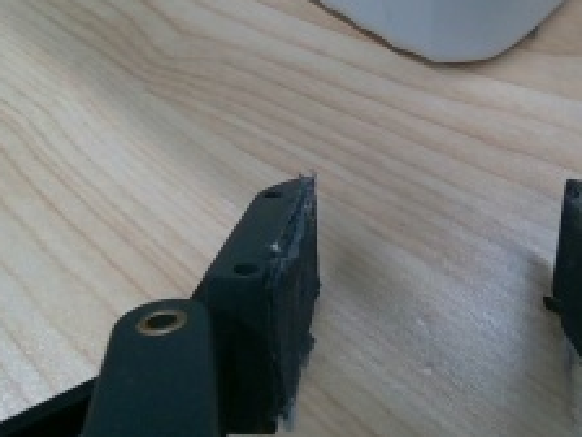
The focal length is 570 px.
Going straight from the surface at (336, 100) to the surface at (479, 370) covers 7 centimeters.
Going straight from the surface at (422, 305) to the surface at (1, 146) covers 10 centimeters.
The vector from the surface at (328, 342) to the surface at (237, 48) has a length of 8 centimeters.
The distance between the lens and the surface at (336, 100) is 13 centimeters.
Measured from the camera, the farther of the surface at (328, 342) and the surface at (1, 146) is the surface at (1, 146).
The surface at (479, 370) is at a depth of 10 centimeters.
